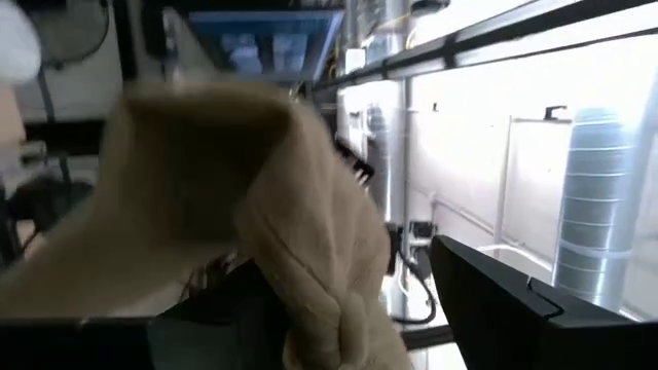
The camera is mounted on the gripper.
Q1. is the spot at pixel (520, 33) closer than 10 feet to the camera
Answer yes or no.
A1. Yes.

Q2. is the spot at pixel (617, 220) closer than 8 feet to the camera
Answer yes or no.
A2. Yes.

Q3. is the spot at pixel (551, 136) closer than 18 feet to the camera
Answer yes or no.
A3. Yes.

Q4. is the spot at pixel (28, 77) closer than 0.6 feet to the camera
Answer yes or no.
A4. No.

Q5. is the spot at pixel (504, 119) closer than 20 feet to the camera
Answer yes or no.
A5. Yes.

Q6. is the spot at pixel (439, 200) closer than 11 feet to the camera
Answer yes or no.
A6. No.

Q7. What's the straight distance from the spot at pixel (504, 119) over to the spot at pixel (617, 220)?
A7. 5.1 feet or so.

